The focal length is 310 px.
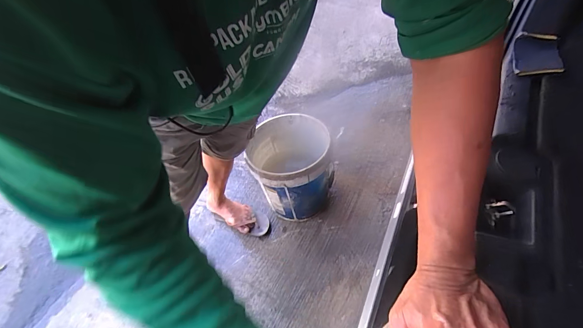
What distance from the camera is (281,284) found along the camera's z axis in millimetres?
1085

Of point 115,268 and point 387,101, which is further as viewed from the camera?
point 387,101

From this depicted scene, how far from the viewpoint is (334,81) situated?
1886 millimetres

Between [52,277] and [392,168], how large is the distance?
146.9 centimetres

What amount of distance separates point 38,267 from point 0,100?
1389mm

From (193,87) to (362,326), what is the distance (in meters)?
0.424

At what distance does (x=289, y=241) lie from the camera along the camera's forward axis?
119.9cm

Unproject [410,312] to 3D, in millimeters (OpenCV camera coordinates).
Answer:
(124, 155, 319)

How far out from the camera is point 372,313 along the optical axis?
46.3 centimetres

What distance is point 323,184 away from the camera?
3.803 ft

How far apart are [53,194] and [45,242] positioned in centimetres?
140.0

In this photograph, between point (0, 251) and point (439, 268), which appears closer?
point (439, 268)

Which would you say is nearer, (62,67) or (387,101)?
(62,67)

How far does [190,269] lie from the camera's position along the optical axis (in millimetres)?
302

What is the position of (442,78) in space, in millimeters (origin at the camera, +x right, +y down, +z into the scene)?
(158, -90, 322)

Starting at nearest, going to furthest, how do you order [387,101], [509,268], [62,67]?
[62,67] → [509,268] → [387,101]

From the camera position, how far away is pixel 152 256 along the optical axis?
11.14 inches

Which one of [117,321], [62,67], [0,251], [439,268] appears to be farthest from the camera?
[0,251]

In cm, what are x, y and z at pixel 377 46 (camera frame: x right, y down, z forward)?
(54.6, -74.9, 195.5)

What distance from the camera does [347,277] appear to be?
1077 mm

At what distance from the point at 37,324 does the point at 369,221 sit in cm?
128.7

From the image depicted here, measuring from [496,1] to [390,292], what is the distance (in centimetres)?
37.5

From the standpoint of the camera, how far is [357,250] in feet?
3.707
